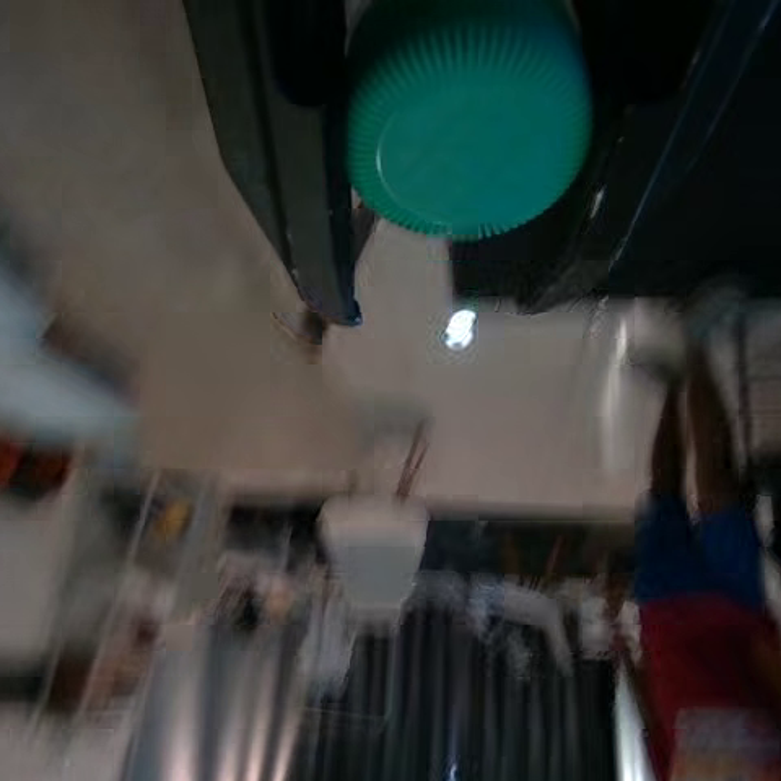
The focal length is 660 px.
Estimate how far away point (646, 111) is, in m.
0.065
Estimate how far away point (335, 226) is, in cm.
7.3
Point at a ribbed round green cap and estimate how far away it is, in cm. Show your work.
Position in the image: (469, 93)
Opposite edges: (349, 118), (591, 118)
Size in pixels = 591 - 349 = 242 px
Real size ≈ 2.6 cm
Distance = focal length * real size / size in pixels = 660 * 2.6 / 242 = 7.1 cm
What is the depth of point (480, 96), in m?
0.067
